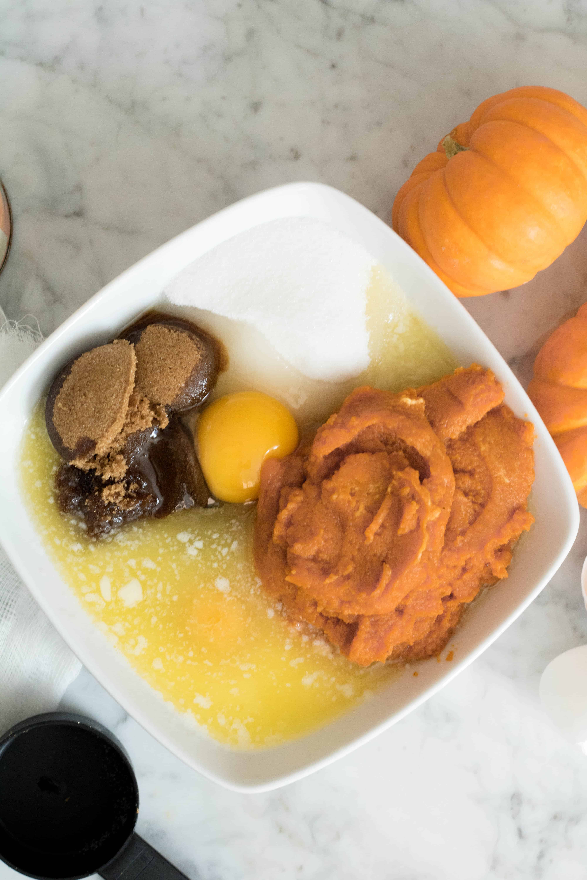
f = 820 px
Side to side, the width of the raw egg yolk at pixel <242, 442> is about 3.6 centimeters.
In reality, the brown sugar at pixel <99, 408> is 4.7 centimeters wide.
The 3D distance between the mound of white sugar at pixel <290, 291> and the brown sugar at pixel <99, 408> comes to 8.4 centimeters.
The width across the mound of white sugar at pixel <290, 291> works out to 6.8 centimeters.
